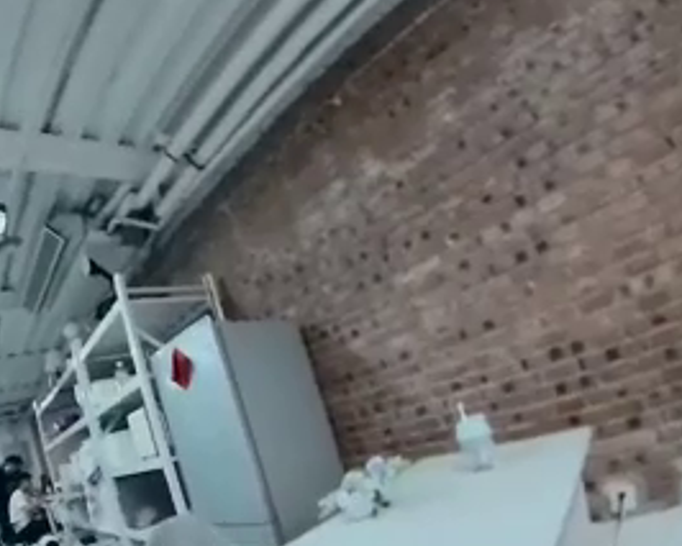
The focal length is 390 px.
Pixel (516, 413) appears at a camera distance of 1.38 meters.
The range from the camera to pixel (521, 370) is 1.39 meters.
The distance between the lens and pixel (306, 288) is 1.96 meters.
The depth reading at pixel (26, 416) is 3.81 meters.
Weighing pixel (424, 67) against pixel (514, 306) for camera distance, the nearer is pixel (514, 306).
